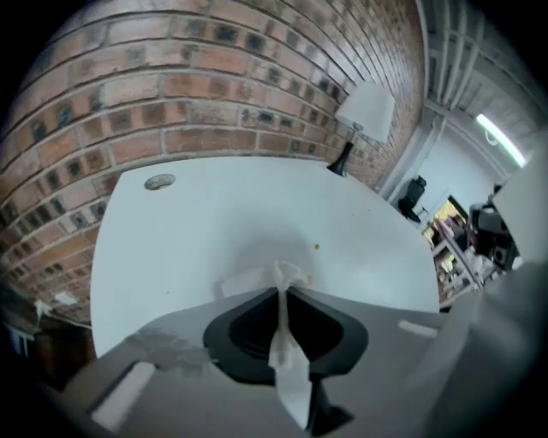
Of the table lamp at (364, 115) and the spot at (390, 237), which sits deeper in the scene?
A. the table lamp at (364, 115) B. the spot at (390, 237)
A
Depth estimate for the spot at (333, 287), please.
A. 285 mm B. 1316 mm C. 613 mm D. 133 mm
D
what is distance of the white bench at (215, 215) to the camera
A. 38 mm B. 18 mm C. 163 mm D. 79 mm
C
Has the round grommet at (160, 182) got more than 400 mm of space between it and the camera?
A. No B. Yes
A
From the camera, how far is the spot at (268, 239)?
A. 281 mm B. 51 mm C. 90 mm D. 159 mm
D
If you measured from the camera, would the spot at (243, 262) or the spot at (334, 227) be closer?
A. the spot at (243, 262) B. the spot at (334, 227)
A
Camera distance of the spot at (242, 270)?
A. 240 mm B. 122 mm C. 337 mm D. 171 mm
B
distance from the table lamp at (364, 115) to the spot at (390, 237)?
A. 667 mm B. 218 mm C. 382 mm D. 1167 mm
C
